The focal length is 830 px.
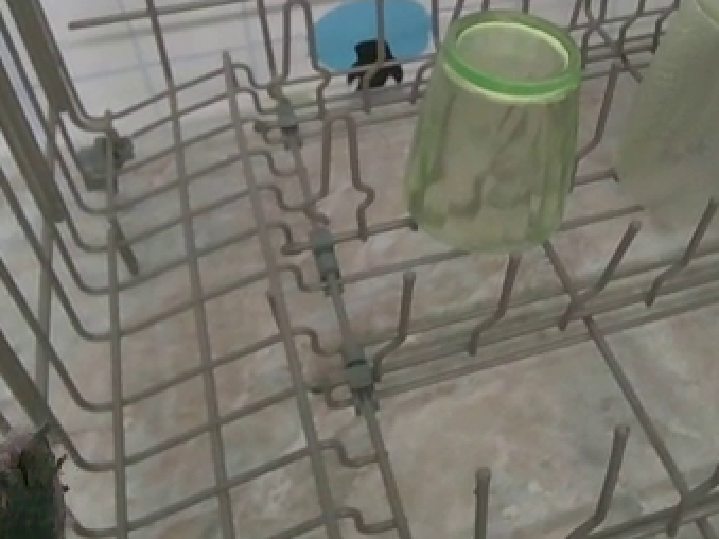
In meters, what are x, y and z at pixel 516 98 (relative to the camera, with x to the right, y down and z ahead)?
(0.066, -0.072, 0.340)

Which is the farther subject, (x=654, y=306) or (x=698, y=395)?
(x=654, y=306)

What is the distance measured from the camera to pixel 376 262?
45.7cm

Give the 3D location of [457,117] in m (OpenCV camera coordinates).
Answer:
(0.043, -0.066, 0.357)

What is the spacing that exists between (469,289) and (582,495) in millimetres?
123

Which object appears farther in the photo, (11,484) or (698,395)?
(698,395)

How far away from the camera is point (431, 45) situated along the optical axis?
0.59 m

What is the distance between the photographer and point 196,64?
56.2cm

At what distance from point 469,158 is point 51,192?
0.20 m

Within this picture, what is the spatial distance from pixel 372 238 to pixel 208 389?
0.13 m

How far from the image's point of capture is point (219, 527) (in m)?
0.37

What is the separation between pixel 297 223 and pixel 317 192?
3.6 centimetres

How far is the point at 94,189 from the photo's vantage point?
0.51 m

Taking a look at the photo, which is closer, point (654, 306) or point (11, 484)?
point (11, 484)

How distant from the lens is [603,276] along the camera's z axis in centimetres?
41.6

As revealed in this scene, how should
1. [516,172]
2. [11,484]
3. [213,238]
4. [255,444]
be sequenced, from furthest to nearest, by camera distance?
[213,238]
[255,444]
[516,172]
[11,484]

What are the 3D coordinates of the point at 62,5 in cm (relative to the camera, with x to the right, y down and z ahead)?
(-18.2, -16.3, 51.9)

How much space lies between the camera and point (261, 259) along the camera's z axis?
1.527ft

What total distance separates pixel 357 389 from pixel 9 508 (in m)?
0.28

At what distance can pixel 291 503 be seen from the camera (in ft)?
1.23

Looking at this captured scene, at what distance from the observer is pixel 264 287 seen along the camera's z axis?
0.45 meters

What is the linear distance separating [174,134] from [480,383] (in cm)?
24.6

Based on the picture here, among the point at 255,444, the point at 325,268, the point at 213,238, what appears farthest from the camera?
the point at 213,238
